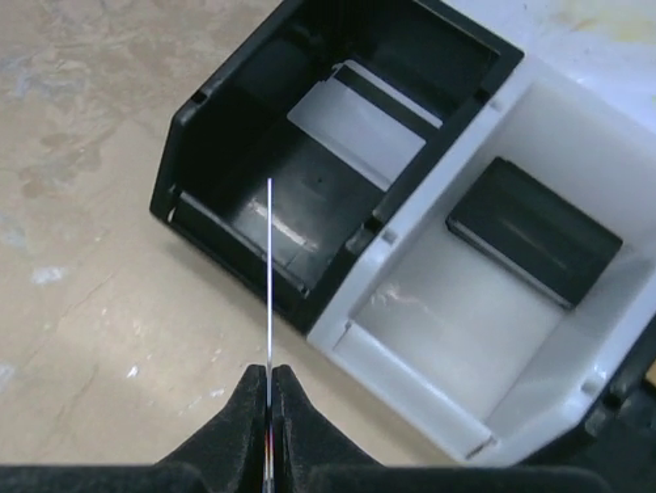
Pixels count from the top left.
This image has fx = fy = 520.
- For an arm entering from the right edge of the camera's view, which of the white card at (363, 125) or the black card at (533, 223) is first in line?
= the black card
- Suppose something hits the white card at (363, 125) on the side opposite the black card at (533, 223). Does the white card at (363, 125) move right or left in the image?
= right
